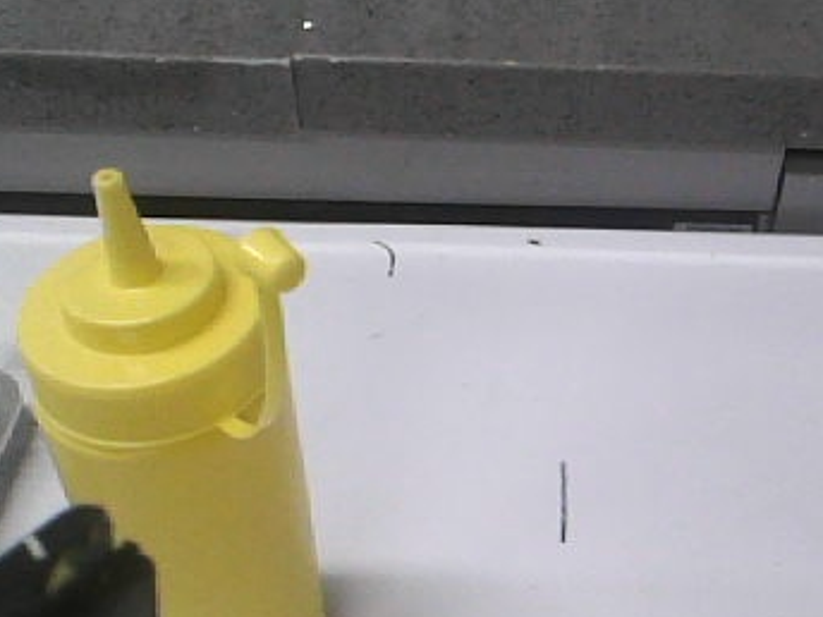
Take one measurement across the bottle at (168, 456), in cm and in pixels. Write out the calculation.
Real size ≈ 5.8 cm
Edge pixels: (56, 463), (297, 448)
Size in pixels = √((297 − 56)² + (463 − 448)²) = 241 px
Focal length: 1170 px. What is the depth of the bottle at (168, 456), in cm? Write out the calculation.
Depth = focal length × real size / size in pixels = 1170 × 5.8 / 241 = 28.2 cm
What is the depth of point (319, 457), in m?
0.460
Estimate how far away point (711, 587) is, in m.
0.419
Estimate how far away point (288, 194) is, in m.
0.571
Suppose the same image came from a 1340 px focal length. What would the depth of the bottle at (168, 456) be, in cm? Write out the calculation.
Depth = focal length × real size / size in pixels = 1340 × 5.8 / 241 = 32.2 cm
